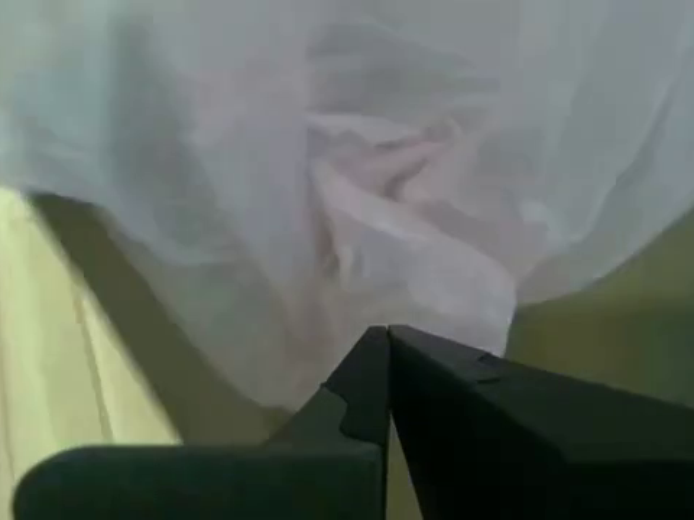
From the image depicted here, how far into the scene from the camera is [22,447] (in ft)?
1.13

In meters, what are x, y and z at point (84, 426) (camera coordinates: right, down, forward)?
(-0.198, 0.126, 0.346)

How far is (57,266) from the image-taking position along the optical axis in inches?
13.95

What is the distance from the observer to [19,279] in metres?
0.35

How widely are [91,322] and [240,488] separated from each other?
1.212 ft

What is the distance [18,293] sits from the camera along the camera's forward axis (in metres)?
0.35

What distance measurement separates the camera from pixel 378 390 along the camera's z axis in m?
0.07

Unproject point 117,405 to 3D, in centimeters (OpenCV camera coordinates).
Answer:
(-17.3, 11.0, 34.8)

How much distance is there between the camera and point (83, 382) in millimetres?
348

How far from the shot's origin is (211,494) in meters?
0.04

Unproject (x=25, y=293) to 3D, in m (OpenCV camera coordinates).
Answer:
(-0.247, 0.026, 0.352)

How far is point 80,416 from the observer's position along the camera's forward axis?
34.6cm

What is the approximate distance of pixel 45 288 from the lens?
35.3 centimetres

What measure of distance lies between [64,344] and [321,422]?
359 millimetres
